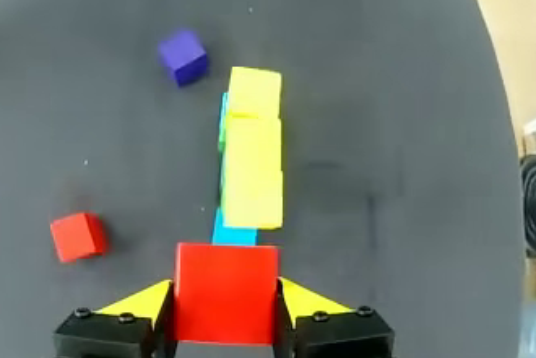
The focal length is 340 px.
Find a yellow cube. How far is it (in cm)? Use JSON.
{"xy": [252, 85], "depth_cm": 19.7}
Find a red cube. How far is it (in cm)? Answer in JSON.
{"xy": [80, 236], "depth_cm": 22.5}
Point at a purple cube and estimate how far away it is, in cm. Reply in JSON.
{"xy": [184, 56], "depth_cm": 26.6}
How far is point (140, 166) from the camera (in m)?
0.27
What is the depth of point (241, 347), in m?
0.24
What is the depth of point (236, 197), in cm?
18.1
